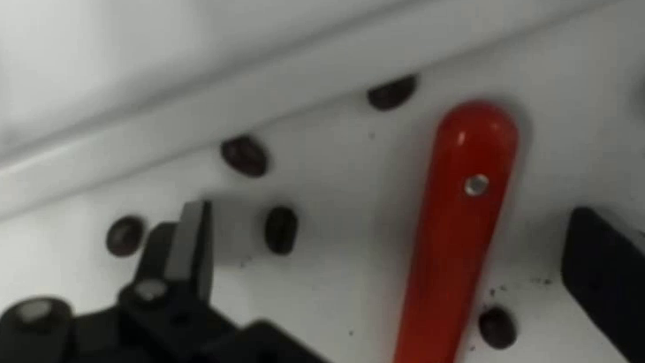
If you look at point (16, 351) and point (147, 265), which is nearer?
point (16, 351)

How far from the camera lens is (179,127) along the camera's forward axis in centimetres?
12.2

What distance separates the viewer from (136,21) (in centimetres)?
13.4

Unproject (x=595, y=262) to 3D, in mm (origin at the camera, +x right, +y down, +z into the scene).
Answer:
(61, 18, 154)

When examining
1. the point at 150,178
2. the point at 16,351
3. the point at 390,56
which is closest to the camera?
the point at 16,351

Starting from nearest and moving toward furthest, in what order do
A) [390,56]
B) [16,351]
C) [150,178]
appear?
1. [16,351]
2. [390,56]
3. [150,178]

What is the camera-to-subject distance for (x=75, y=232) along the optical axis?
0.510 feet

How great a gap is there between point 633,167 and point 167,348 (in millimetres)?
113

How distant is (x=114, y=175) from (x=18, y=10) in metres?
0.043

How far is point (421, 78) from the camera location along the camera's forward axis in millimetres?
144

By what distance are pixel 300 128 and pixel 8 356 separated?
0.255 ft

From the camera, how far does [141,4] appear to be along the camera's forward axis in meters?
0.133

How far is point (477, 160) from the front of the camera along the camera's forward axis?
5.62 inches

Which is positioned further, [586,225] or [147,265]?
[586,225]

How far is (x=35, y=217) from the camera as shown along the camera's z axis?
15.3 cm

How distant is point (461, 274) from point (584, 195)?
34mm

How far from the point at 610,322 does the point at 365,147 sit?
65mm

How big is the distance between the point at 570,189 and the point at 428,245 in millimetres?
36

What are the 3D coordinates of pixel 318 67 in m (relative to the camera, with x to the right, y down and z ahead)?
(-0.001, -0.021, 0.118)

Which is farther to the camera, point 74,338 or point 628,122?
point 628,122

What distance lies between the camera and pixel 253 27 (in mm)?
136

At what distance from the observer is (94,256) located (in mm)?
158

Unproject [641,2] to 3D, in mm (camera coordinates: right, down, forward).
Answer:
(66, -37, 139)
